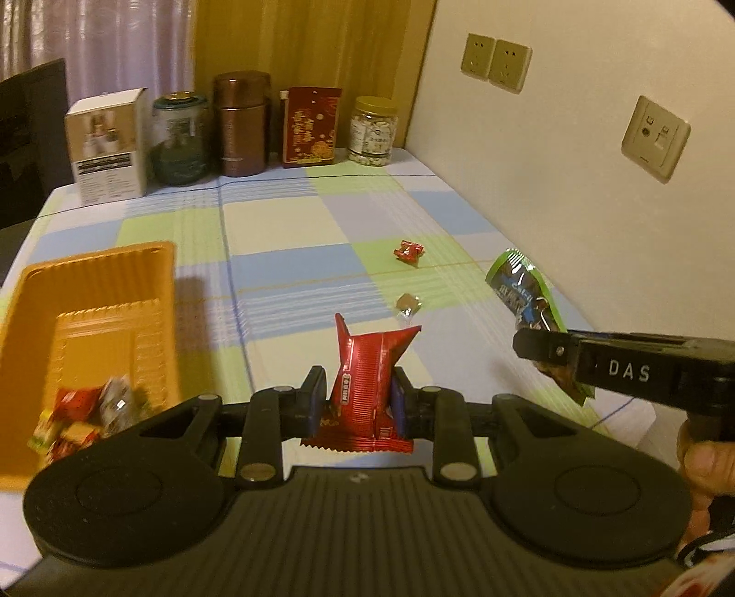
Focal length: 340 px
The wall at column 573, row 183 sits 16.9 inches from the camera.
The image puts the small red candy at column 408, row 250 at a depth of 18.6 inches.
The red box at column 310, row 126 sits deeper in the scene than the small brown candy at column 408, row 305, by 7.9 inches.
